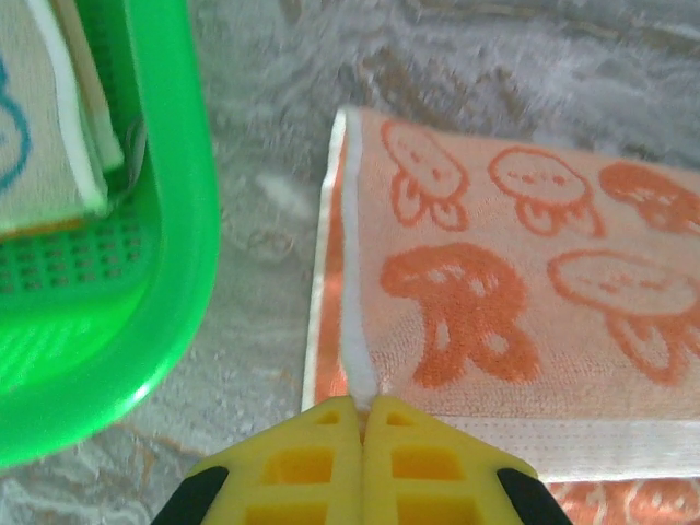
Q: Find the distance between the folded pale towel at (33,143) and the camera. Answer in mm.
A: 154 millimetres
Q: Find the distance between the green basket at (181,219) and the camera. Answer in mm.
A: 120 millimetres
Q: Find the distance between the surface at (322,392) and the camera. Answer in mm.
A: 216 millimetres
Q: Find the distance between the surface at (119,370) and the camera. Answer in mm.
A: 119 millimetres
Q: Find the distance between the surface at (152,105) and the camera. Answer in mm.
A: 120 millimetres
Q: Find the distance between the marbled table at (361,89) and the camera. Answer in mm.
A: 227 millimetres
